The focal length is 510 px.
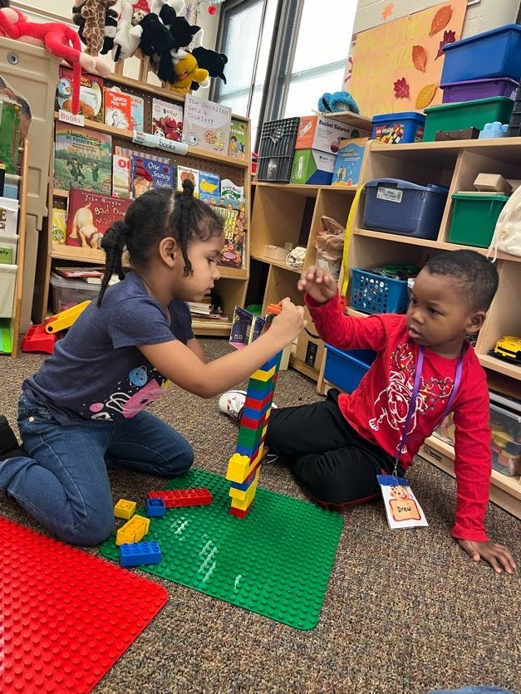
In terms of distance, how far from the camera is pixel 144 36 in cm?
239

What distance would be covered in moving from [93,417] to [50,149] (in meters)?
1.51

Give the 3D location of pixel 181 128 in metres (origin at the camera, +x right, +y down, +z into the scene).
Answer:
(-0.41, -1.13, 2.63)

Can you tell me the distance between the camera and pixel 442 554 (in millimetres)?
1213

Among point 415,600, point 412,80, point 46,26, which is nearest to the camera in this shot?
point 415,600

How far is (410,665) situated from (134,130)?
2.41 meters

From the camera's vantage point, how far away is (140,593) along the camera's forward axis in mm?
905

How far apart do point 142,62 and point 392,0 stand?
51.5 inches

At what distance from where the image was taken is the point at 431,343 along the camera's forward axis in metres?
1.25

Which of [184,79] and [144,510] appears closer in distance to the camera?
[144,510]

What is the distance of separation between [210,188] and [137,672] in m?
2.35

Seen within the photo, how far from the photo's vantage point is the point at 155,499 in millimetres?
1146

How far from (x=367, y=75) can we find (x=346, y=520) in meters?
2.40

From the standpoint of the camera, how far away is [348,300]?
2.11m

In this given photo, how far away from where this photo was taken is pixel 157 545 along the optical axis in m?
1.01

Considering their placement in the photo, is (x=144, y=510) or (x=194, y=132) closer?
(x=144, y=510)

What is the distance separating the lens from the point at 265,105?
410 centimetres

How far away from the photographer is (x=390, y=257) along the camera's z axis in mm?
2160

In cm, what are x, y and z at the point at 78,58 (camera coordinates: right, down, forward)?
(-73, -116, 206)

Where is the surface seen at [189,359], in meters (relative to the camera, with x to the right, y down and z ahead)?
(-0.14, 0.02, 0.97)

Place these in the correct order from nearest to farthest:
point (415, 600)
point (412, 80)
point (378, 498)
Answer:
point (415, 600) < point (378, 498) < point (412, 80)

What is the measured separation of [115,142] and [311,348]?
1.39 m

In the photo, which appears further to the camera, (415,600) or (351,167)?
(351,167)
